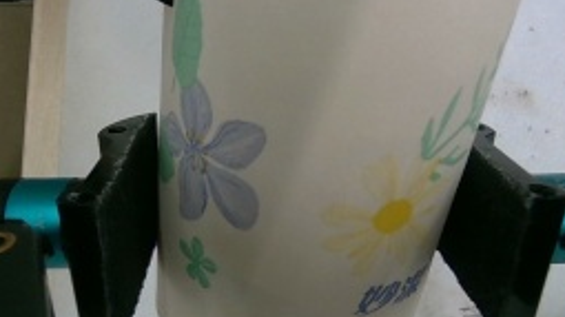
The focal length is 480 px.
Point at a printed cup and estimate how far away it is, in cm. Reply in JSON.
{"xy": [324, 131], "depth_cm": 5.6}
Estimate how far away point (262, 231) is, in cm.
6.3
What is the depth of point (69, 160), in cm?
18.9
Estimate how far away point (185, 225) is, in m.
0.070
